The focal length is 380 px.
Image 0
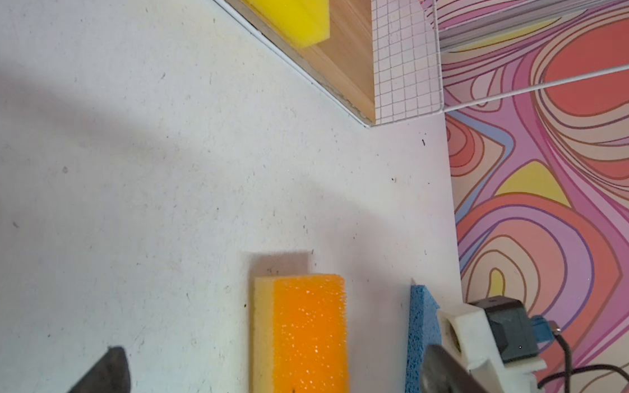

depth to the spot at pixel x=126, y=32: 0.165 m
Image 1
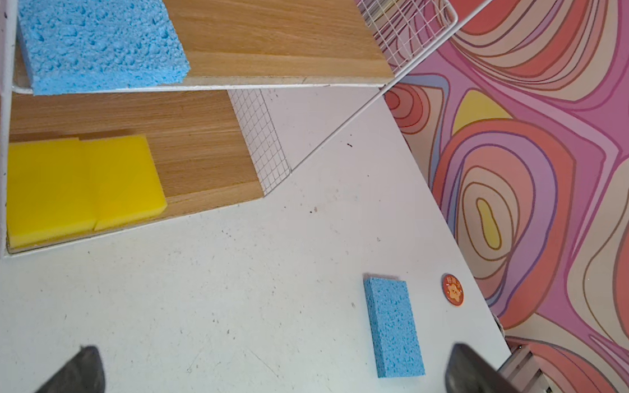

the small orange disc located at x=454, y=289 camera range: 0.707 m
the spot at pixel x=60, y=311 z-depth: 0.337 m
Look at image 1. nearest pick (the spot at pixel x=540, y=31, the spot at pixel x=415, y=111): The spot at pixel x=540, y=31
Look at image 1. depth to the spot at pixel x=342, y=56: 0.313 m
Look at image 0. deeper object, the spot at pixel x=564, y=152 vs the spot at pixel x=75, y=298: The spot at pixel x=564, y=152
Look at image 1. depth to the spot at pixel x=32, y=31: 0.151 m
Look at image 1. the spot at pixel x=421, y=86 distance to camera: 0.838 m
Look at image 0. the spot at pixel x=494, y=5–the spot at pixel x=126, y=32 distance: 0.828 m
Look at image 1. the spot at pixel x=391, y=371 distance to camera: 0.536 m
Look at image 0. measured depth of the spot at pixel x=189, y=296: 0.188 m
